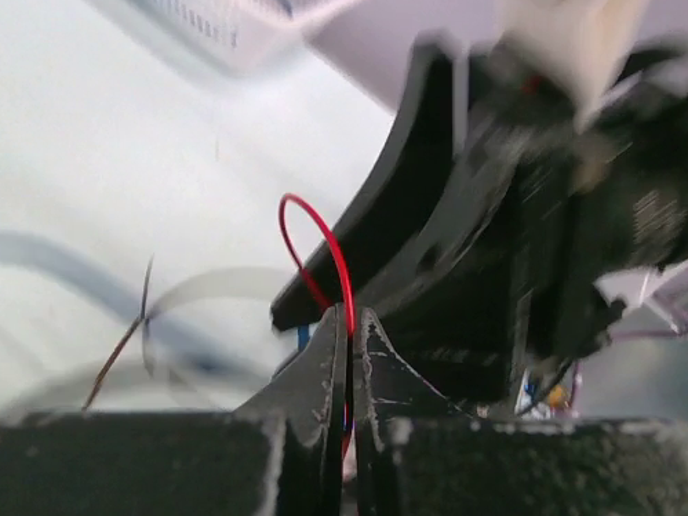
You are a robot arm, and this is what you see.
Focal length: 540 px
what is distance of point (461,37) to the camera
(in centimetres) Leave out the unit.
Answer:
69.6
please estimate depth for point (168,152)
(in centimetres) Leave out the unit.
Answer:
50.7
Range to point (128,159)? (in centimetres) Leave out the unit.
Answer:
48.2
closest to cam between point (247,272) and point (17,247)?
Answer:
point (17,247)
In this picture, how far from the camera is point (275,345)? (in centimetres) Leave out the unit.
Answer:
45.1
